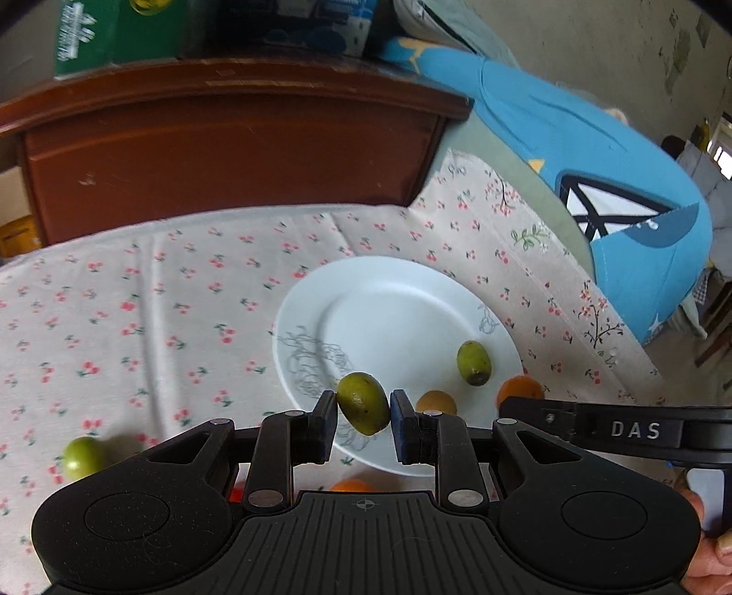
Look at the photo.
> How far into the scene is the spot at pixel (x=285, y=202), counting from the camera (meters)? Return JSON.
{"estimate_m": 0.348}
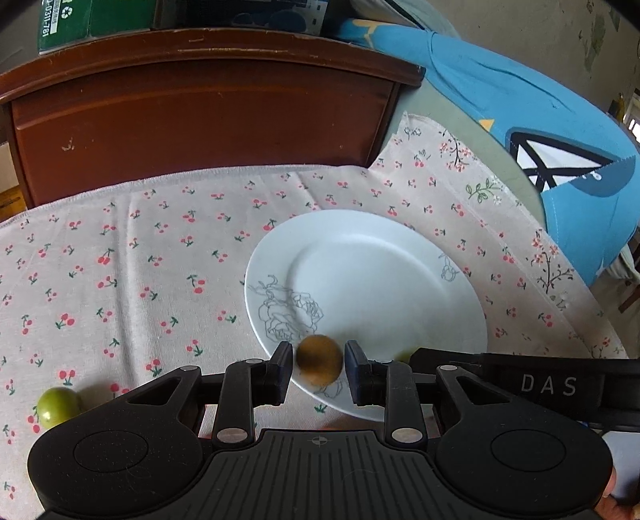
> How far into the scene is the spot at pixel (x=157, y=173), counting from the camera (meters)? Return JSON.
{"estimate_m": 0.268}
